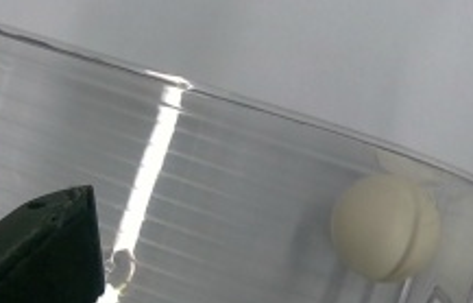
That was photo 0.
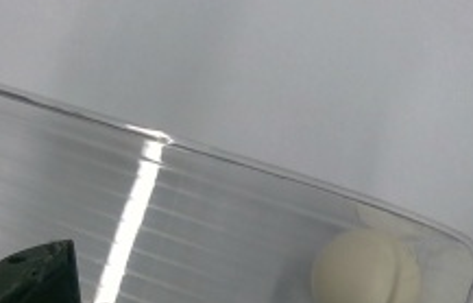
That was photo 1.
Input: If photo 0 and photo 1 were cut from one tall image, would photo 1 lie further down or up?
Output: up
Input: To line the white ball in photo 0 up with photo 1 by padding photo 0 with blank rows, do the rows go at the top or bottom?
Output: top
